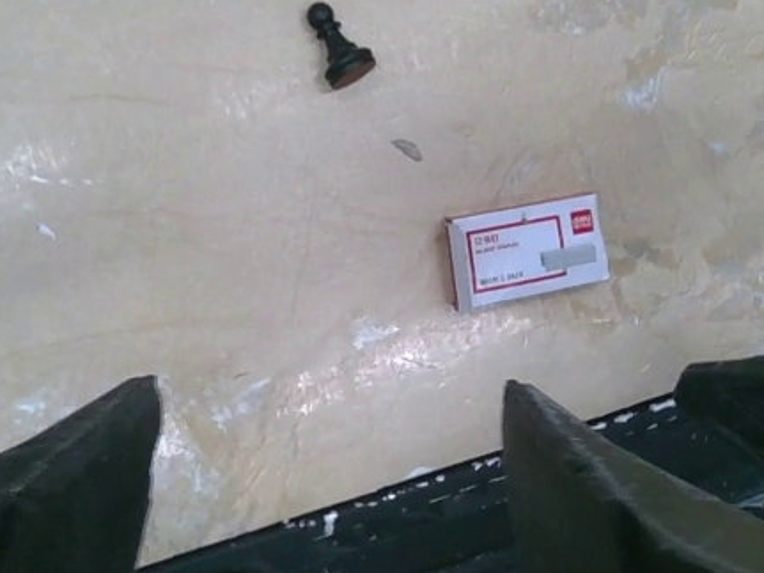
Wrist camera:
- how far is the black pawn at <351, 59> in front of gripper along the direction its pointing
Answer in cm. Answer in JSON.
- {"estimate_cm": 17.4}
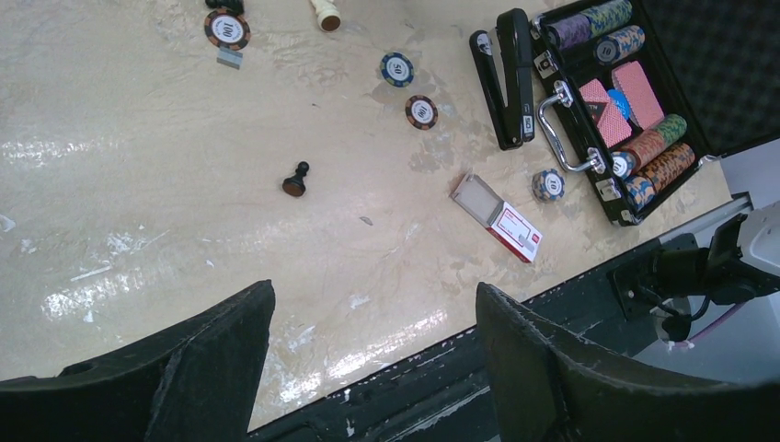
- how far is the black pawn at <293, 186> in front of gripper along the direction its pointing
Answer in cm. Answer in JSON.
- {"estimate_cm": 18.1}
